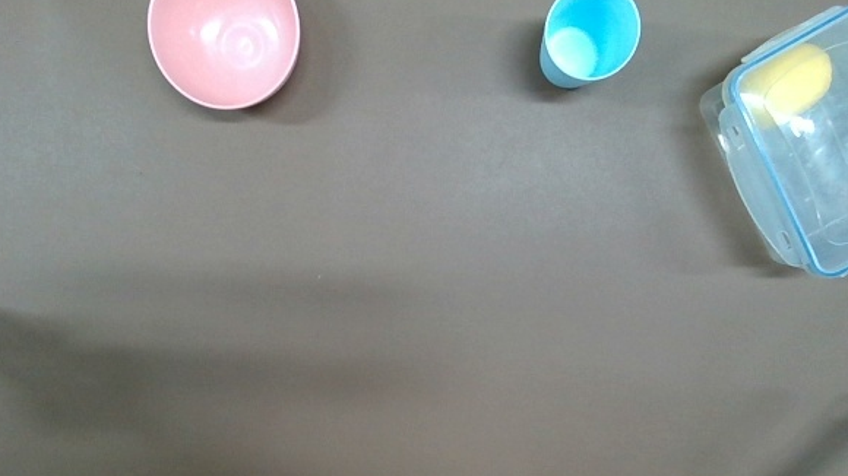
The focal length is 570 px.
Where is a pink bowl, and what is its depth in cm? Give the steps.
Location: (224, 21)
Opposite edges: (148, 32), (298, 32)
Size in pixels = 298 - 148 = 150 px
Real size ≈ 13.1 cm
Distance = focal length × real size / size in pixels = 570 × 13.1 / 150 = 49.8 cm
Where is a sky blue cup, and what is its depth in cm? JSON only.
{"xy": [594, 21], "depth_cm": 49.7}
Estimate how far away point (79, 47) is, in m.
0.544
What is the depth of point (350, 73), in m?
0.539
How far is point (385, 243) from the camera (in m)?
0.565
